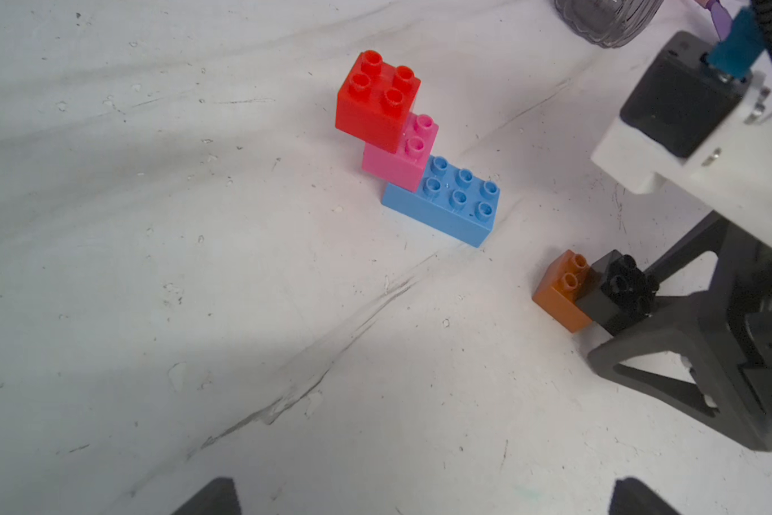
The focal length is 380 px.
If this photo were printed on clear film and viewed from the back, would the orange brick at (564,276) be on the left or right of the pink square plastic brick at (399,168)?
=> Left
If you number the objects in this photo along a horizontal line so that the pink square plastic brick at (399,168) gets a smaller number than the orange brick at (564,276), do you start counting from the left or right?
=> Left
If you scatter-plot the objects' pixel coordinates on matplotlib's default y-up axes without inverting them, which of the orange brick at (564,276) or the pink square plastic brick at (399,168) is plotted higher?
=> The orange brick
